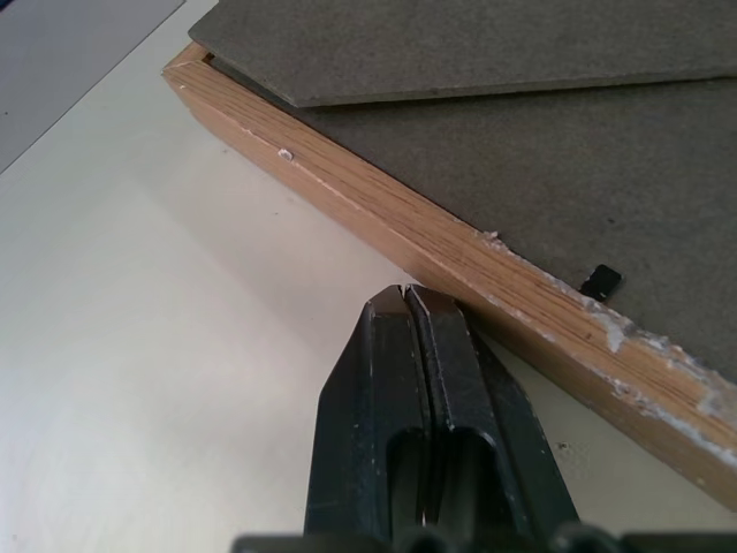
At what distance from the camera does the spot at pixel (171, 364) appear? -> Approximately 0.109 m.
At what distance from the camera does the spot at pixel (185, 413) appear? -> Approximately 0.103 m.
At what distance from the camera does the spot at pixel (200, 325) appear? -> Approximately 0.111 m.
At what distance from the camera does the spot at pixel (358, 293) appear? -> Approximately 0.100 m.
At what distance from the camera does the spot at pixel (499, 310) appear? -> Approximately 0.076 m.
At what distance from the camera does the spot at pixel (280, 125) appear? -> Approximately 0.102 m.
